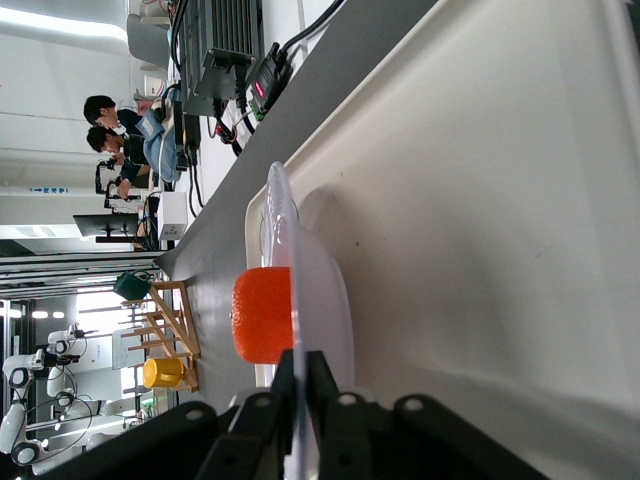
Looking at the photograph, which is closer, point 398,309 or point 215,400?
point 398,309

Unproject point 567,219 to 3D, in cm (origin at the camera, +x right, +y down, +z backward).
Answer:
(7.9, -0.7, -12.5)

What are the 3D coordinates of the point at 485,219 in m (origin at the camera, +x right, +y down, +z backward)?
(0.064, -0.009, -0.154)

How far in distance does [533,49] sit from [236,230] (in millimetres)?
436

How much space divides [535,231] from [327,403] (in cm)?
9.2

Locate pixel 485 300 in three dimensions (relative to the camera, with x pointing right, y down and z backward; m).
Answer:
(0.065, 0.024, -0.155)

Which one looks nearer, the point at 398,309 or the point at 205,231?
the point at 398,309

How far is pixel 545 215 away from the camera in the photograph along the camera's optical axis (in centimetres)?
13.1

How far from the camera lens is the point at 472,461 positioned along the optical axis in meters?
0.090

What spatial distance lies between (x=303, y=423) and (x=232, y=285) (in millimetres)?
432

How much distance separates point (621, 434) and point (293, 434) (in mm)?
100

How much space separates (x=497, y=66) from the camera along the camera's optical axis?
146 mm

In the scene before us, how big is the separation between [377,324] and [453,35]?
0.150 metres

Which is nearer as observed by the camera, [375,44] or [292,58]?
[375,44]

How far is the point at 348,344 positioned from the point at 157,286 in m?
1.013

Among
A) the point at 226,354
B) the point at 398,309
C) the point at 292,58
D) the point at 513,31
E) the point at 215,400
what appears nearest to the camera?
the point at 513,31

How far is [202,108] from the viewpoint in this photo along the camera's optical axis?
580 mm

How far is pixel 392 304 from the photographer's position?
0.209 meters

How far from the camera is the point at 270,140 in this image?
38.8 centimetres

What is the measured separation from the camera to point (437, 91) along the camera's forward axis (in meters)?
0.174

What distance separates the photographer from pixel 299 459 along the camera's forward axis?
0.418ft

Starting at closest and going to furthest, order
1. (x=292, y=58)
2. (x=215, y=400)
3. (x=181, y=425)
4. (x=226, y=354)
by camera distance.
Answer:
(x=181, y=425)
(x=292, y=58)
(x=226, y=354)
(x=215, y=400)

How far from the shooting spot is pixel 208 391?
0.762m
